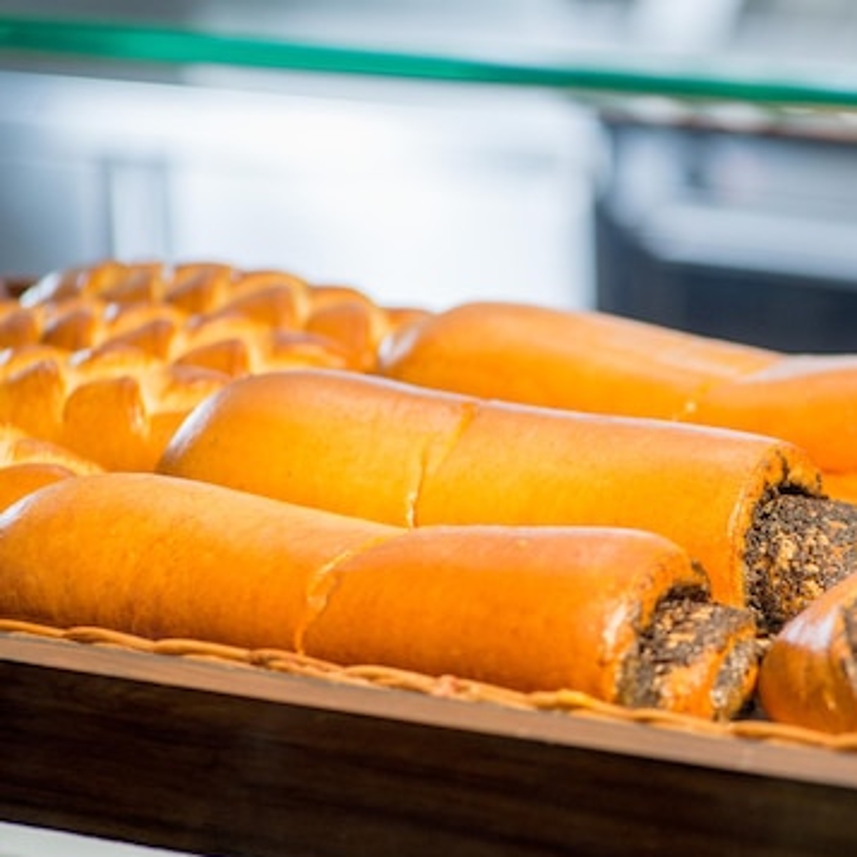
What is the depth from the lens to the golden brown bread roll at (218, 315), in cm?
168.3
